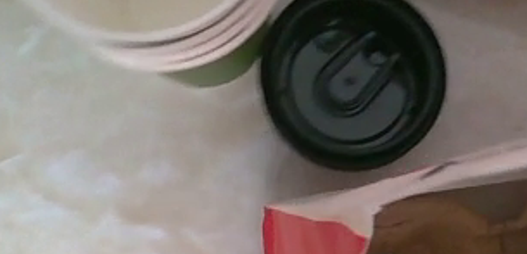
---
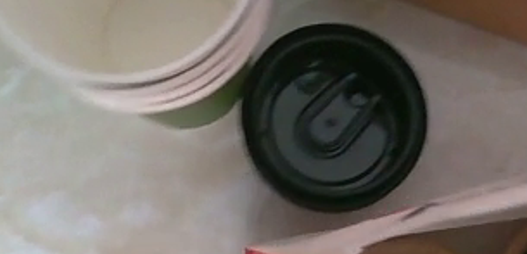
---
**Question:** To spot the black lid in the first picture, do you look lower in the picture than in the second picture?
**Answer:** No

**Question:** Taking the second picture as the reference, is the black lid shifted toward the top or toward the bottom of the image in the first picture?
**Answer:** Toward the top

